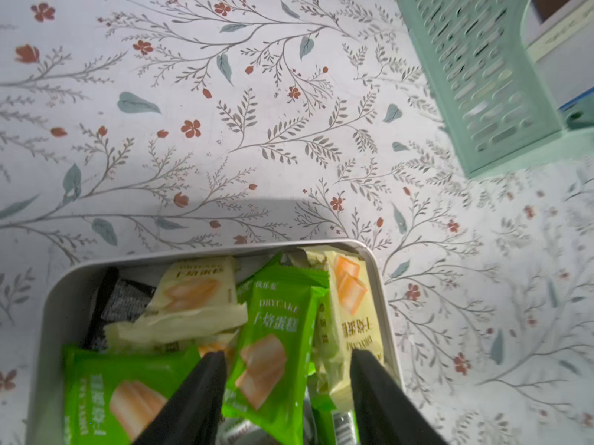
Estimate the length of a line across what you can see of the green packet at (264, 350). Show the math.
Actual span ≈ 3.9 cm
Opposite edges: (238, 346), (309, 358)
Apparent span = √((309 − 238)² + (358 − 346)²) = 72 px
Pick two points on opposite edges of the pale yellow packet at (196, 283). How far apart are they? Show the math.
Actual span ≈ 4.5 cm
Opposite edges: (156, 289), (234, 279)
Apparent span = √((234 − 156)² + (289 − 279)²) = 79 px
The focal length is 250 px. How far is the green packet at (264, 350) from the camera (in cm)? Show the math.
Distance from the camera = focal length × actual span ÷ apparent span = 250 × 3.9 ÷ 72 = 13.5 cm
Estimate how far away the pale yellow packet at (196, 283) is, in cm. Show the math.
Distance from the camera = focal length × actual span ÷ apparent span = 250 × 4.5 ÷ 79 = 14.2 cm
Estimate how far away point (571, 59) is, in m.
0.222
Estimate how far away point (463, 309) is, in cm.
24.6
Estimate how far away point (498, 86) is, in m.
0.249
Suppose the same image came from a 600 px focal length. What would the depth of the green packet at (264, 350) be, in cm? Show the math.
Distance from the camera = focal length × actual span ÷ apparent span = 600 × 3.9 ÷ 72 = 32.5 cm
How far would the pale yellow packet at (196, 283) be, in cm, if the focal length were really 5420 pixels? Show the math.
Distance from the camera = focal length × actual span ÷ apparent span = 5420 × 4.5 ÷ 79 = 308.7 cm
